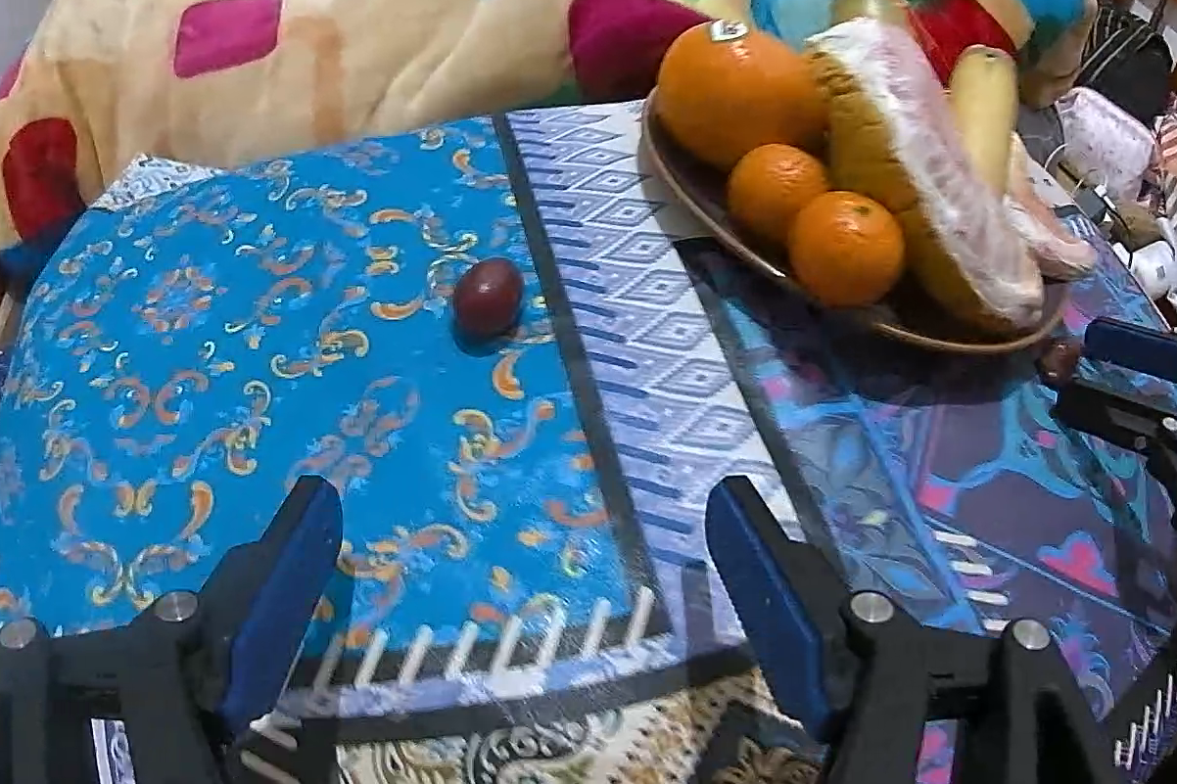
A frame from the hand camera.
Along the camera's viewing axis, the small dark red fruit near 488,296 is 0.17 m out.
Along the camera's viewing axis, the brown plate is 0.16 m out.
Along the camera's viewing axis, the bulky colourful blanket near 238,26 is 0.39 m out.
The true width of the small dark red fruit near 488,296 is 0.02 m.
